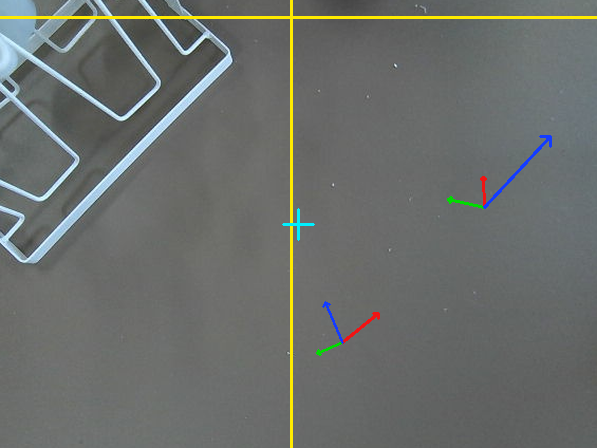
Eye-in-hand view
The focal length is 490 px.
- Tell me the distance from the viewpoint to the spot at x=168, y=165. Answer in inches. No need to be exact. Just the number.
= 15
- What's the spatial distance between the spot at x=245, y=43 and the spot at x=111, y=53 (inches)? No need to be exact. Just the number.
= 4
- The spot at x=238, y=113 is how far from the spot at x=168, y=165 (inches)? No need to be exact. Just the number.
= 3
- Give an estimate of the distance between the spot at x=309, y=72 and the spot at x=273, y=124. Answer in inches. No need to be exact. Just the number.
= 2
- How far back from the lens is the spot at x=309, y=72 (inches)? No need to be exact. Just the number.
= 16
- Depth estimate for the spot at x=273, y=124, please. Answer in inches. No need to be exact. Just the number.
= 15
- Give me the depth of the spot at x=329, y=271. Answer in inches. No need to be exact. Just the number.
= 15
